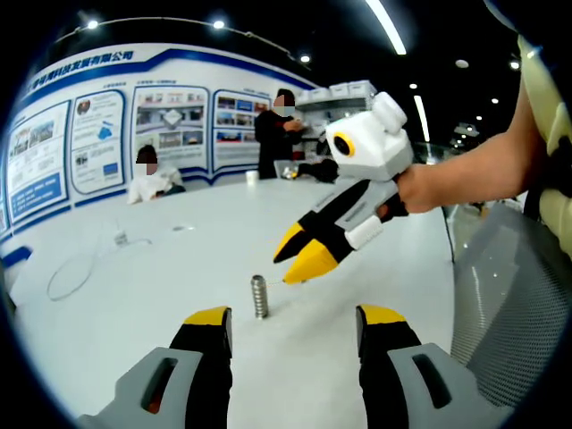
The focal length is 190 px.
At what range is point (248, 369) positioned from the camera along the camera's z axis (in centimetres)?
13.1

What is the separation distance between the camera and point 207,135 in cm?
201.7

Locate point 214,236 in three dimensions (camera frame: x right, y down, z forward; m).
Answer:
(-0.177, 0.040, 0.413)

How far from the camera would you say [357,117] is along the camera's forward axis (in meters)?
0.144

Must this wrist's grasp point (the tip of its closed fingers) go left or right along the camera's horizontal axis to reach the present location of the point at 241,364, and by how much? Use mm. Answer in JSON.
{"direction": "left", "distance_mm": 50}

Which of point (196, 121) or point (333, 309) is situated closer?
point (333, 309)

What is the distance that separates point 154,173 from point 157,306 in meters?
1.766

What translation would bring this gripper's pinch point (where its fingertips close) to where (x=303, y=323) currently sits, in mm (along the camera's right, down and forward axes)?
(12, 60, 77)

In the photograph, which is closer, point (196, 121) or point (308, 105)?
point (196, 121)

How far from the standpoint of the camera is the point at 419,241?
1.270 ft

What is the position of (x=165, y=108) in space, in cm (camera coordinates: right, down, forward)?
(-138.2, -122.9, 149.3)

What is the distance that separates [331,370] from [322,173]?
1181 millimetres

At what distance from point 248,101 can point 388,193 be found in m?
2.760

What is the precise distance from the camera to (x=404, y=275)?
0.876ft

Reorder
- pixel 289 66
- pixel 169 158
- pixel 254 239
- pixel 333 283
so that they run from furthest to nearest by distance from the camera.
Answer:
1. pixel 289 66
2. pixel 169 158
3. pixel 254 239
4. pixel 333 283

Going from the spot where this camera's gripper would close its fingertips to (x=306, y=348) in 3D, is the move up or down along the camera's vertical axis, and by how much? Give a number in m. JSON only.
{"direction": "down", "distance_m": 0.072}

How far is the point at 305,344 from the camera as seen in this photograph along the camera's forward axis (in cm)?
16.3

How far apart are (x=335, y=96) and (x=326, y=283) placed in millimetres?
2599

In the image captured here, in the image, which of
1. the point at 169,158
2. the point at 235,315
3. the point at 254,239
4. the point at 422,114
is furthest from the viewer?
the point at 422,114

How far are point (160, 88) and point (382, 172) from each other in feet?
7.832

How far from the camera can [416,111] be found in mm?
2982

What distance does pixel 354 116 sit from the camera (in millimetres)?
147

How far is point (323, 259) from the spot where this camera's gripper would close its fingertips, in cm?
5.5

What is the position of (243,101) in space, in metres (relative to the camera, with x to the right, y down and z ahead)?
(-0.649, -1.637, 2.205)

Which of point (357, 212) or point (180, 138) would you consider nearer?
point (357, 212)

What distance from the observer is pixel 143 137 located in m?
1.420

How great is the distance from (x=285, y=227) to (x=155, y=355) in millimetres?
429
